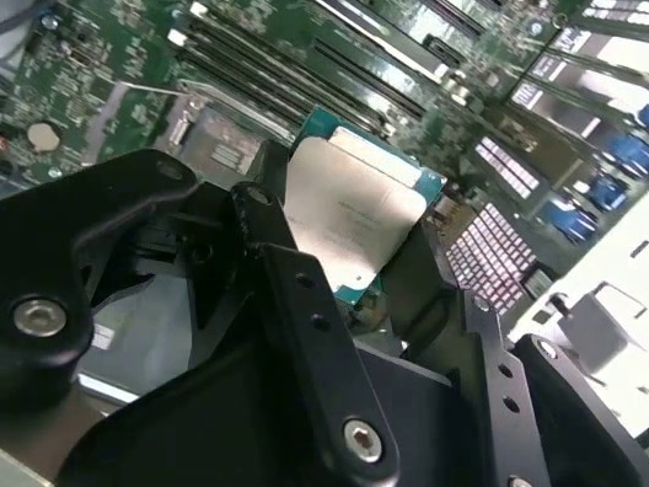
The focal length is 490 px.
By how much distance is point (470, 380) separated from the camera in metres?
0.092

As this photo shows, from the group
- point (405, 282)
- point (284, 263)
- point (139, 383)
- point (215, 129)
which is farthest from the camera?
point (215, 129)

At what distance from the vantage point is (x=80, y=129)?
327mm

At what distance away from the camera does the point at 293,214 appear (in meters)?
0.143

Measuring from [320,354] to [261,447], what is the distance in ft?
0.049

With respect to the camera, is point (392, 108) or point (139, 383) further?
point (392, 108)

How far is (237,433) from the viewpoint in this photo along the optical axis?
0.065 m

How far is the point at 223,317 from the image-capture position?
0.097 m

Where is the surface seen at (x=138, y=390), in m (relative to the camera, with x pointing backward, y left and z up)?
(-0.252, 0.097, -0.077)

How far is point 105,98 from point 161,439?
12.38 inches

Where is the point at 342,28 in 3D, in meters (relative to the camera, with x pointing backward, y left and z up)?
(-0.306, -0.011, 0.137)

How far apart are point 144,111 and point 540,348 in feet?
0.969

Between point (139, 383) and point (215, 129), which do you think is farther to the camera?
point (215, 129)

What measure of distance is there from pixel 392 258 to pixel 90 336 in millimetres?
103

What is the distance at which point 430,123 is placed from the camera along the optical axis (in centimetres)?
34.1

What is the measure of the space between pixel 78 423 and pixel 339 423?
3.3 centimetres

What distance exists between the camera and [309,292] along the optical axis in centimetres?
8.4

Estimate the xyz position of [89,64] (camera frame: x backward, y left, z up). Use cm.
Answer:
(-30.3, 15.1, 11.5)

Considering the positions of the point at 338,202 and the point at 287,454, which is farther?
the point at 338,202

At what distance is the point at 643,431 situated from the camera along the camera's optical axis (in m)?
0.541

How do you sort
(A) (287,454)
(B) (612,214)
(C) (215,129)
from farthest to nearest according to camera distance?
(C) (215,129) > (B) (612,214) > (A) (287,454)

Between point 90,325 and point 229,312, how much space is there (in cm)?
3.4

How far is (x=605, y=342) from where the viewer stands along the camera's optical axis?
0.295m
